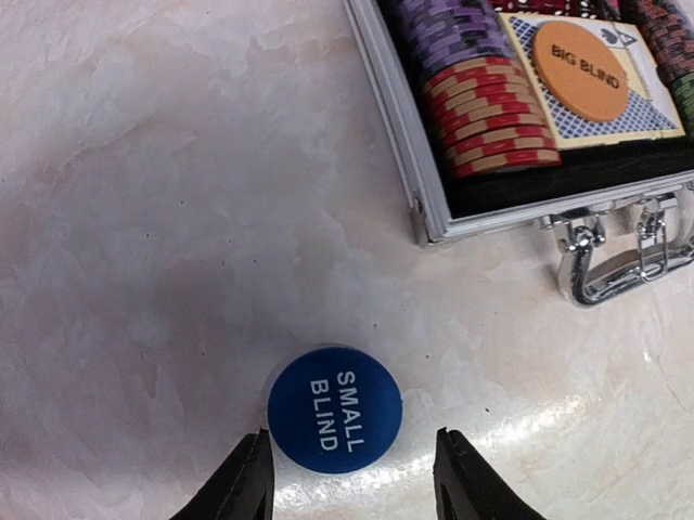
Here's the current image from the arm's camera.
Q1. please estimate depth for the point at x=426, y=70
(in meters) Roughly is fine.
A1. 0.11 m.

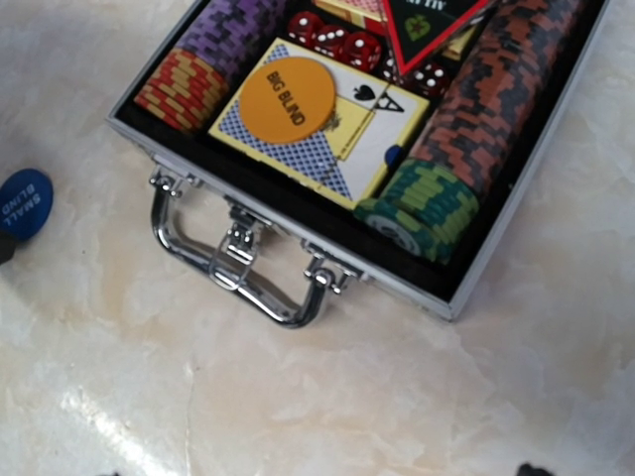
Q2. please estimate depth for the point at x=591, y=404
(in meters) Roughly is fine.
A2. 0.20 m.

